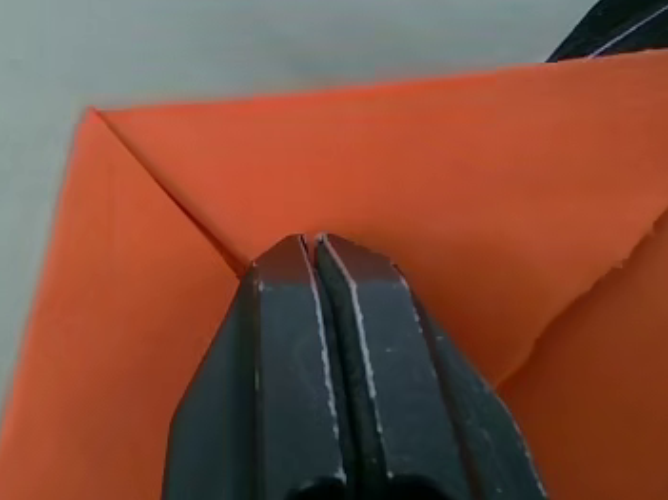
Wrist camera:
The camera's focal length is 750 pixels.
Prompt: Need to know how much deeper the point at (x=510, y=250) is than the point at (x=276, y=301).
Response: About 28 millimeters

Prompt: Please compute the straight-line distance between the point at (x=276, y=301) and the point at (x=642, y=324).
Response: About 45 millimeters

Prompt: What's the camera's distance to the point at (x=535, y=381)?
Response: About 92 millimeters

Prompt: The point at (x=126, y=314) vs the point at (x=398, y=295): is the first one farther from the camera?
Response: Yes

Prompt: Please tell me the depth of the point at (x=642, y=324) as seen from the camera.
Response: About 90 millimeters

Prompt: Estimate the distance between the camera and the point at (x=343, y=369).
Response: About 68 millimeters

